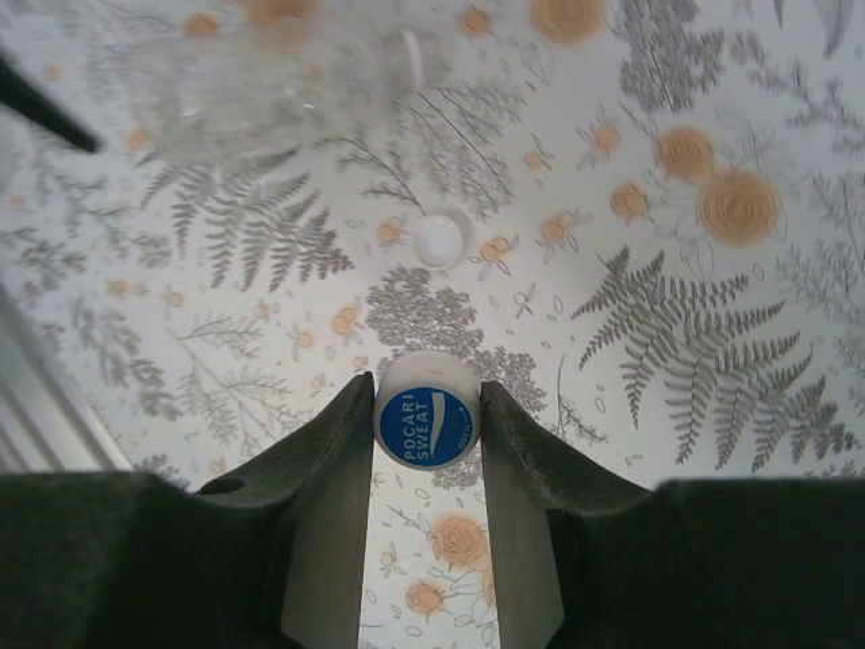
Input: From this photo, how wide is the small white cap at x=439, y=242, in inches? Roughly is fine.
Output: Approx. 1 in
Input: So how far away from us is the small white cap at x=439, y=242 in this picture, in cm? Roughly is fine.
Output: Approx. 30 cm
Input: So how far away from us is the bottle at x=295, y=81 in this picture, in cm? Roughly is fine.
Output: Approx. 33 cm
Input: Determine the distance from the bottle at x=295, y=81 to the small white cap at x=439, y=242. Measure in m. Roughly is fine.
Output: Approx. 0.14 m
